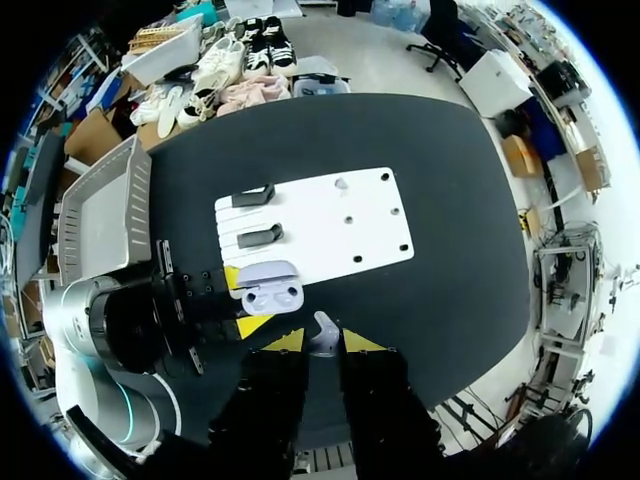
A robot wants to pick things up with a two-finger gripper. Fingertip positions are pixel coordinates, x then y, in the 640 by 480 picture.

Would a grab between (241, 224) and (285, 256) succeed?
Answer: No

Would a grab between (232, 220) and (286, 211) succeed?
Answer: No

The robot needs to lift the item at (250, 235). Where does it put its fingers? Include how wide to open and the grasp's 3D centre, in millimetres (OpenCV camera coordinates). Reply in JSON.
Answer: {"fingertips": [[236, 244], [289, 231]], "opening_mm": 82, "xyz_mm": [-90, -19, 297]}

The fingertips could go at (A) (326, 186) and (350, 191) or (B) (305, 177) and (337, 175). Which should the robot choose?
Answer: A

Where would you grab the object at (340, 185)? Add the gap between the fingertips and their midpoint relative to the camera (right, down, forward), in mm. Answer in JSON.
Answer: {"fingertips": [[327, 183], [350, 194]], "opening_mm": 39, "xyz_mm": [22, -95, 312]}

